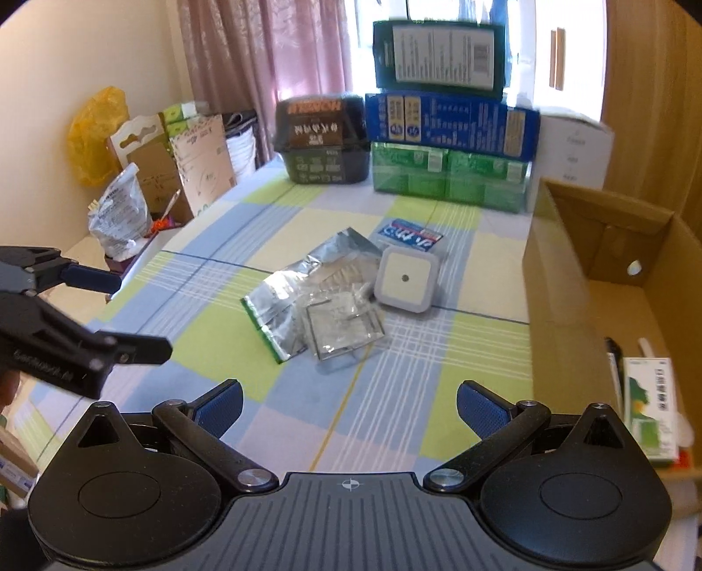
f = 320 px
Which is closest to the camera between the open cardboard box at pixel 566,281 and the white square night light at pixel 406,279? The open cardboard box.
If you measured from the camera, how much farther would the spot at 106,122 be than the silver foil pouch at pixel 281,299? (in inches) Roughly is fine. 26 inches.
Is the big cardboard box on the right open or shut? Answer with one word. Open
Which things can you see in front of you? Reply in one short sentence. I can see a foil pouch, a small clear packet, a white square device, stacked boxes, a black container and a cardboard box.
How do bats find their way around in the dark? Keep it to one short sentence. Many bats make high-pitched sounds and listen for the echoes.
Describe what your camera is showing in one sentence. My black gripper faces a table with a checked cloth, where a few small items lie in the middle and boxes stand at the back and on the right, near a curtained window.
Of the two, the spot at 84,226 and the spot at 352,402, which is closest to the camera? The spot at 352,402.
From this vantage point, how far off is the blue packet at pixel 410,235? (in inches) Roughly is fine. 16 inches.
